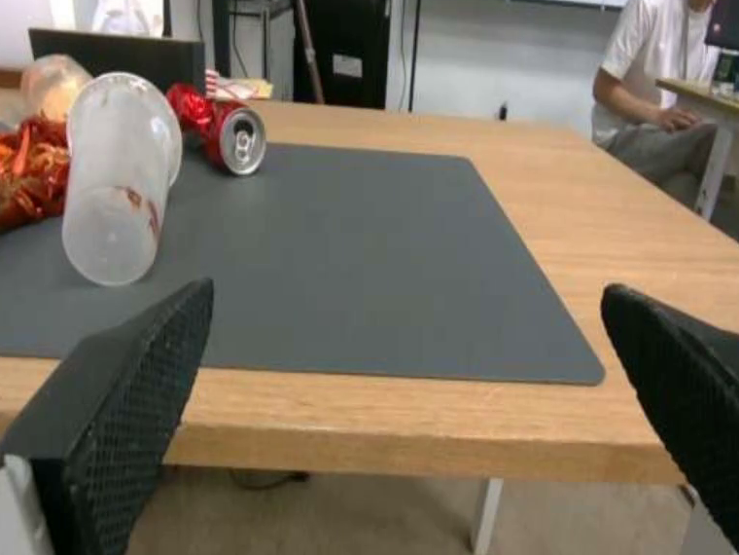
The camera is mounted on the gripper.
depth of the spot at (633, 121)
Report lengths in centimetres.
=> 177.5
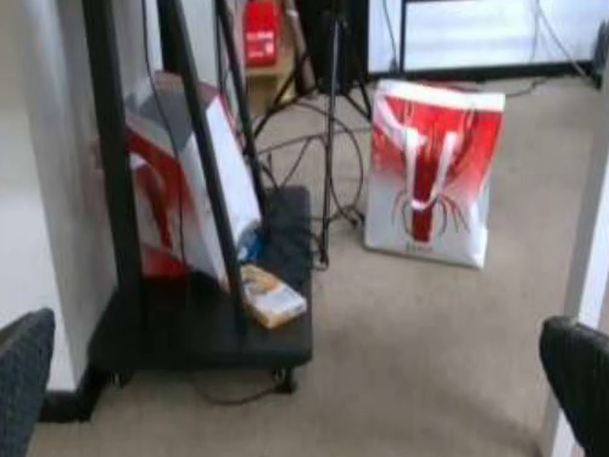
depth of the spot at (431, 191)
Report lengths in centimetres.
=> 142.6
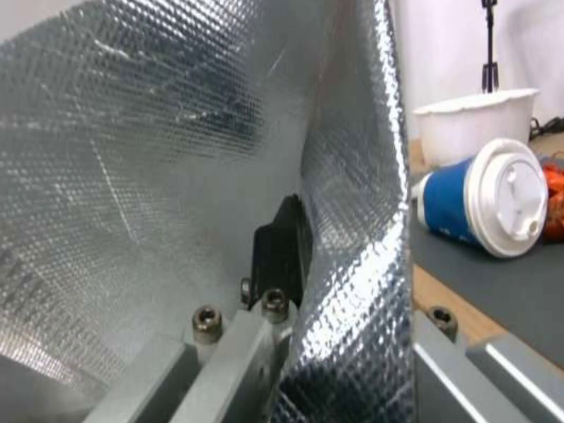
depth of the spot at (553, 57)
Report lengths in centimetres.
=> 81.7
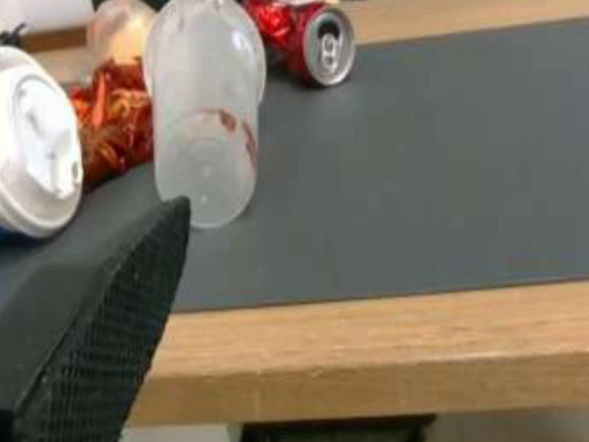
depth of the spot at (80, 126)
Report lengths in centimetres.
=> 45.5
